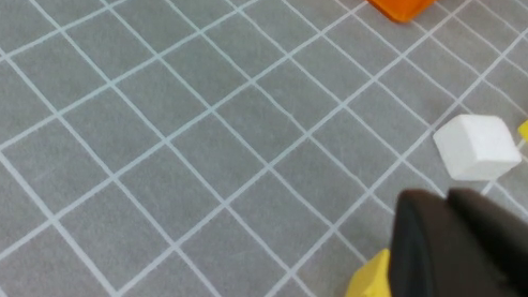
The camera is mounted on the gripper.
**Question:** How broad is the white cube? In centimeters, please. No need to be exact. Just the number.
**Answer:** 5

